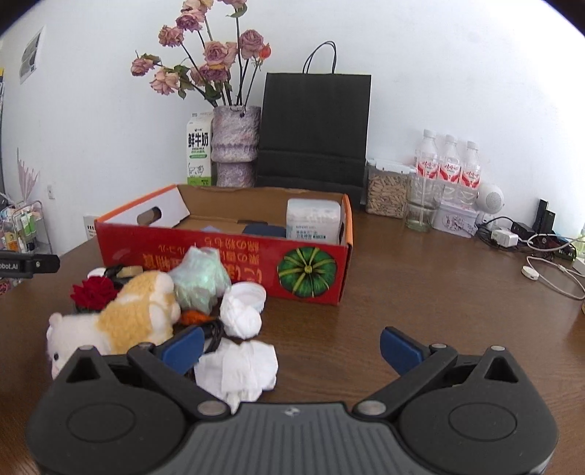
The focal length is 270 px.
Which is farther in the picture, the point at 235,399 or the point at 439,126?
the point at 439,126

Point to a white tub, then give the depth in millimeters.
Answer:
(456, 220), 528 millimeters

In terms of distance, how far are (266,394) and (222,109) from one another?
628mm

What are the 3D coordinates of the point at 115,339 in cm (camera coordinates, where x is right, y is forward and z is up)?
(-12.0, 15.1, -5.1)

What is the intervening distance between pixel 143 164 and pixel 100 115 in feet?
1.183

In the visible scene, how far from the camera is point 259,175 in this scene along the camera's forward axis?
63.3cm

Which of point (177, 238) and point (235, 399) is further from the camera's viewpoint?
point (177, 238)

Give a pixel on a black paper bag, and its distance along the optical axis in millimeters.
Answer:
(314, 128), 558 millimeters

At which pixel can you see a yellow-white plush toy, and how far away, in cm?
(128, 318), 16.0 cm

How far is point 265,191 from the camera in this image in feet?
1.528

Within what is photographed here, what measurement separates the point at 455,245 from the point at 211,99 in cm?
65.8

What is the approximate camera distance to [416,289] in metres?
0.322

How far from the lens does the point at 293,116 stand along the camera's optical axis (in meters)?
0.560

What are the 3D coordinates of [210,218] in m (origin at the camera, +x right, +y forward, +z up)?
(-0.159, 0.506, 0.088)

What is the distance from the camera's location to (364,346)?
9.13 inches

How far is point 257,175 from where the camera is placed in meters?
0.635

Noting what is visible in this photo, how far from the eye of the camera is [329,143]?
1.837 feet

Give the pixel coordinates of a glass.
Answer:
(421,212)

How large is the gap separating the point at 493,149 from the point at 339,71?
1.516ft

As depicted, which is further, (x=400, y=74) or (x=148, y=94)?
(x=148, y=94)

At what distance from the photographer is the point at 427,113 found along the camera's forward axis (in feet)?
1.821

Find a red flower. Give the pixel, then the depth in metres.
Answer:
(91, 291), 0.215 metres

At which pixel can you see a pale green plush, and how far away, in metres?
(199, 280), 0.228 metres
